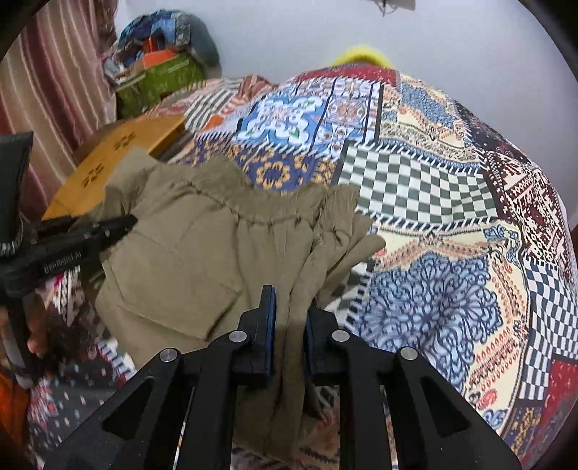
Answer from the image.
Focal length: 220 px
depth reading for the spot at pixel [309, 285]: 125 mm.
Euclidean distance the spot at pixel [317, 153] to the spot at pixel [440, 189]: 172 mm.
the spot at pixel [141, 250] depth value: 143 mm.
